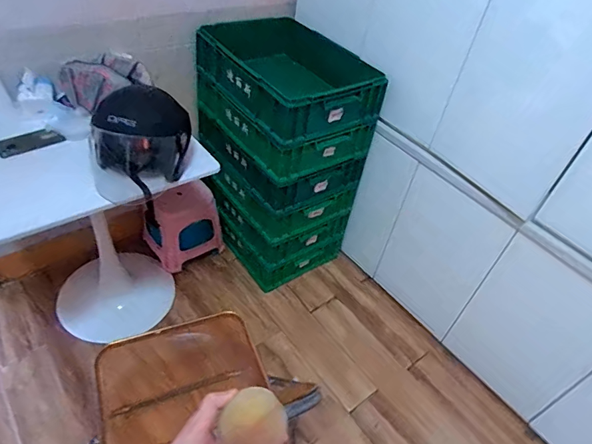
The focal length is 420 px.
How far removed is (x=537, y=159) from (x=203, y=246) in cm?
126.3

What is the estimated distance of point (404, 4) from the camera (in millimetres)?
1384

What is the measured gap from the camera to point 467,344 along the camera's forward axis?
1612 millimetres

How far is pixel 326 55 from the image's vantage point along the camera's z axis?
1.87m

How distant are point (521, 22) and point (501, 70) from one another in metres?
0.12

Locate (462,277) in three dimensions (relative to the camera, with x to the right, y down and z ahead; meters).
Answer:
(0.590, 0.197, 1.491)

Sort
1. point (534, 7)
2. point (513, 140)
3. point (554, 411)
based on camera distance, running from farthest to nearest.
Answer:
1. point (554, 411)
2. point (513, 140)
3. point (534, 7)

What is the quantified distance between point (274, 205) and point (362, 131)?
1.326 feet

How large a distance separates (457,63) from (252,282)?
111.4 cm

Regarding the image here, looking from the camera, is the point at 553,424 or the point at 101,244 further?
the point at 101,244

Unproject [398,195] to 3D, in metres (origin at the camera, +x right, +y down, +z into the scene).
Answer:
(0.387, -0.101, 1.584)

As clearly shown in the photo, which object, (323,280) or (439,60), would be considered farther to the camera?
(323,280)

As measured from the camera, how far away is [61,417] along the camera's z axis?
1352mm

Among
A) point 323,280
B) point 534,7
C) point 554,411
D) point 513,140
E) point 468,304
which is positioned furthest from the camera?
point 323,280

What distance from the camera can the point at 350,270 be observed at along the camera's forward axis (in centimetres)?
191.7

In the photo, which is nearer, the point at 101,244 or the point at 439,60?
the point at 439,60

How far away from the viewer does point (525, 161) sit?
1.19 meters

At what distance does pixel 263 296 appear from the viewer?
172.7 cm

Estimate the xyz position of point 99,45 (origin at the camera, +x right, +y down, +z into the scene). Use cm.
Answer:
(-63.8, -57.3, 136.6)

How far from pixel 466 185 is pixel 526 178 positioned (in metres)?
0.21

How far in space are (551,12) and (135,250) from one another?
1584 mm

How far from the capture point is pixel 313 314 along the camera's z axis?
172.1cm

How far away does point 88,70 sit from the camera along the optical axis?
3.773 ft
